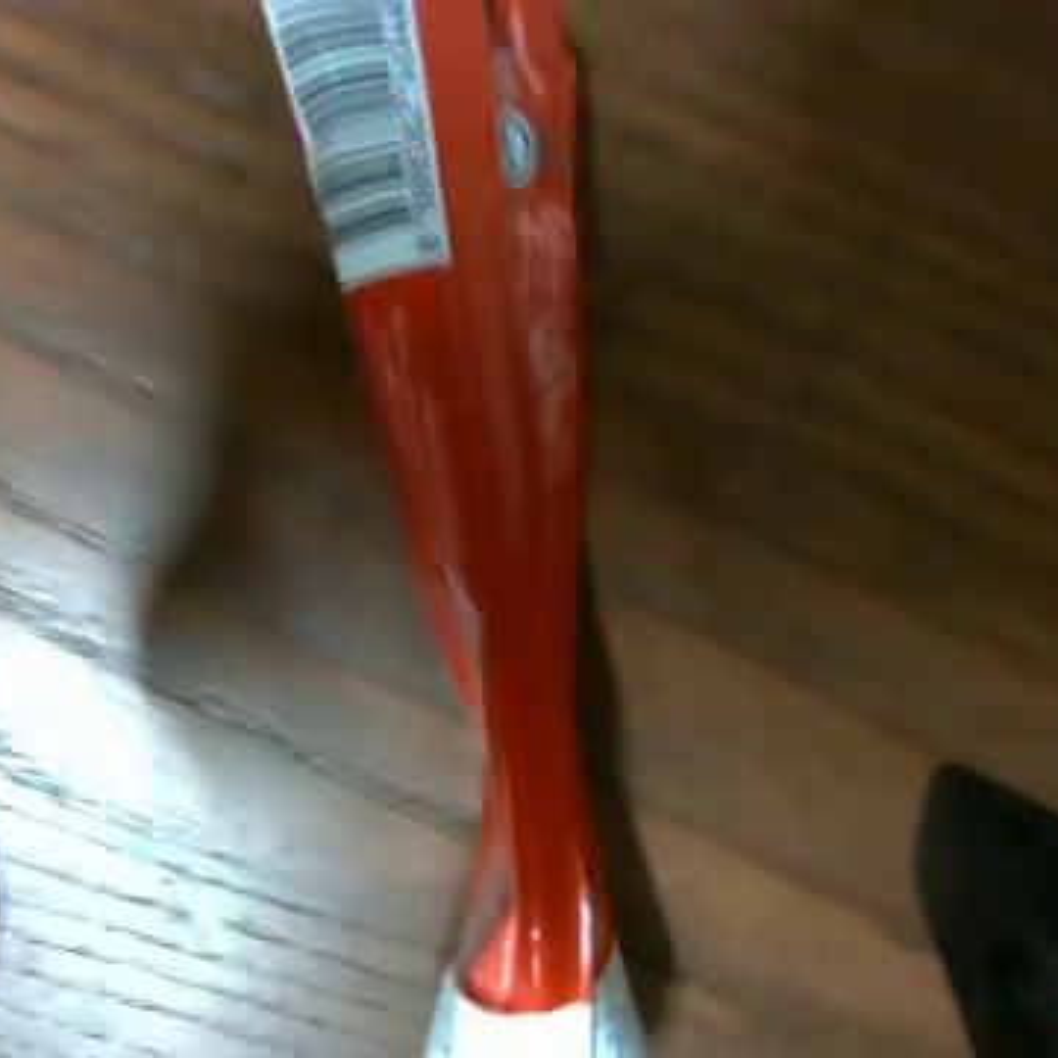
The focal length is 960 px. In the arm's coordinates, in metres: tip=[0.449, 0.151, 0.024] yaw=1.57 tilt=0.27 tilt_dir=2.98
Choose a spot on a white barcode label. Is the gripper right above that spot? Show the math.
White barcode label: pixel (371, 133)
Going straight down, the gripper lands at: (416, 753)
Error right in the picture ~ -0.005 m
Error up in the picture ~ 0.074 m
Picture right, in the arm's axes = (cos(yaw), sin(yaw)) = (cos(1.57), sin(1.57)) = (0.001, 1.000)
Picture up, in the arm's axes = (-sin(yaw), cos(yaw)) = (-1.000, 0.001)
Move = error right * picture right + error up * picture up = -0.005 * (0.001, 1.000) + 0.074 * (-1.000, 0.001) = (-0.074, -0.005) m
Goal = tip + move = (0.449, 0.151) + (-0.074, -0.005) = (0.375, 0.146) m
Distance to move = sqrt((-0.074)**2 + (-0.005)**2) = 0.074 m
Lined up (within 0.02 m)? 0.074 >= 0.02, so no
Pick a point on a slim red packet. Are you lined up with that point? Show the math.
Slim red packet: pixel (495, 559)
Going straight down, the gripper lands at: (416, 753)
Error right in the picture ~ 0.009 m
Error up in the picture ~ 0.028 m
Picture right, in the arm's axes = (cos(yaw), sin(yaw)) = (cos(1.57), sin(1.57)) = (0.001, 1.000)
Picture up, in the arm's axes = (-sin(yaw), cos(yaw)) = (-1.000, 0.001)
Move = error right * picture right + error up * picture up = 0.009 * (0.001, 1.000) + 0.028 * (-1.000, 0.001) = (-0.028, 0.009) m
Goal = tip + move = (0.449, 0.151) + (-0.028, 0.009) = (0.421, 0.160) m
Distance to move = sqrt((-0.028)**2 + 0.009**2) = 0.029 m
Lined up (within 0.02 m)? 0.029 >= 0.02, so no
